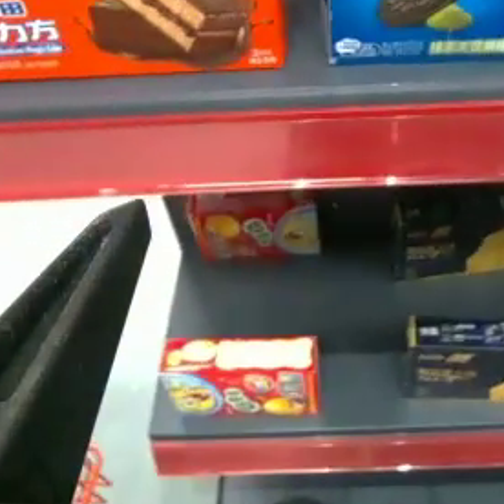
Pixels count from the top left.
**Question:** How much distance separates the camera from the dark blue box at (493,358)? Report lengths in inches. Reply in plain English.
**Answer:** Measured from the camera, the dark blue box at (493,358) is 22.9 in away.

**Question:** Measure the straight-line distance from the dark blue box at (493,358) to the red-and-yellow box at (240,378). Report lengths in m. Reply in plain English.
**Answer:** The direct distance between the dark blue box at (493,358) and the red-and-yellow box at (240,378) works out to 0.245 m.

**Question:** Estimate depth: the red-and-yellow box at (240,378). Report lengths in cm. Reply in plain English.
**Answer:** The range from the camera to the red-and-yellow box at (240,378) is 57.8 cm.

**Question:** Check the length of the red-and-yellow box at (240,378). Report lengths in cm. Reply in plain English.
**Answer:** The physical length of the red-and-yellow box at (240,378) comes to roughly 14.9 cm.

